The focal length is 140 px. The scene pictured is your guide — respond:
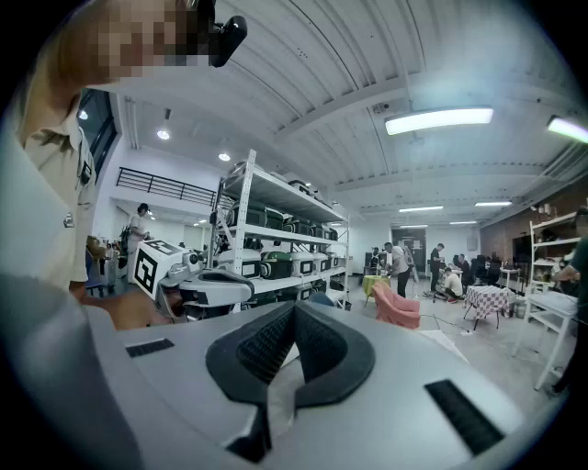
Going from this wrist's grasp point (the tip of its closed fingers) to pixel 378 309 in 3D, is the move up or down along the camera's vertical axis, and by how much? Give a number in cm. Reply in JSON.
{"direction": "down", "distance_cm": 97.2}

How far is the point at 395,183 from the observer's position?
236.9cm

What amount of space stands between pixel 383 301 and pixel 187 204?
298.27 inches

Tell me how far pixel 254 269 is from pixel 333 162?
90.43 inches

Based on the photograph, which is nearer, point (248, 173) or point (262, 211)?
point (248, 173)

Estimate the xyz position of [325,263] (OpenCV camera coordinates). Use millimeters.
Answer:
(389, 424, 1801)

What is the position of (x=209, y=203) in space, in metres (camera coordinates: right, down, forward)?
(-4.302, -1.442, 6.132)

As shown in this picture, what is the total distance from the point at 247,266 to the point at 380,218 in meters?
5.734

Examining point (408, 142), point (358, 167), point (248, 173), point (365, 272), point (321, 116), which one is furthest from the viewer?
point (365, 272)

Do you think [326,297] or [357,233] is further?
[357,233]

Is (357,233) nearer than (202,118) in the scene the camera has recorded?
No

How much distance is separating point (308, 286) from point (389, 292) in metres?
1.294

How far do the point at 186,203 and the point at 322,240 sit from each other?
670.3 cm

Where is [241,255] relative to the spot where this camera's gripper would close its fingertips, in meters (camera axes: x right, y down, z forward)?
(-0.345, 0.096, 0.730)

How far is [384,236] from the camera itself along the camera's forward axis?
506.5 centimetres

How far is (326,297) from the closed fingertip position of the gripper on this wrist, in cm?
171.6

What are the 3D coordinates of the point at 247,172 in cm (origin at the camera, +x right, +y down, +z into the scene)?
(-33.9, -41.7, 88.1)

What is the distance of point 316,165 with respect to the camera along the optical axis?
2539 millimetres

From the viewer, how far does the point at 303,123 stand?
138.9 centimetres

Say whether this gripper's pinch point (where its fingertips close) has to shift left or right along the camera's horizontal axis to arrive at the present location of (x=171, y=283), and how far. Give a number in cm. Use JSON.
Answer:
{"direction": "left", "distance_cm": 16.9}

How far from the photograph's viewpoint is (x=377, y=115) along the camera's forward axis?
122.6 centimetres

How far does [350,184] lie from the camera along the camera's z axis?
2.953 metres

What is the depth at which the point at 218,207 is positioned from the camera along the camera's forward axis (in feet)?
3.775

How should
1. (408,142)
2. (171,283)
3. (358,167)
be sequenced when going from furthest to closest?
1. (358,167)
2. (408,142)
3. (171,283)

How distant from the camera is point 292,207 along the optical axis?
1.768 meters

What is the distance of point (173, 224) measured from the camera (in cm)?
555.2

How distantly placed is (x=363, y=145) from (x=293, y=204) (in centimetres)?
148.6
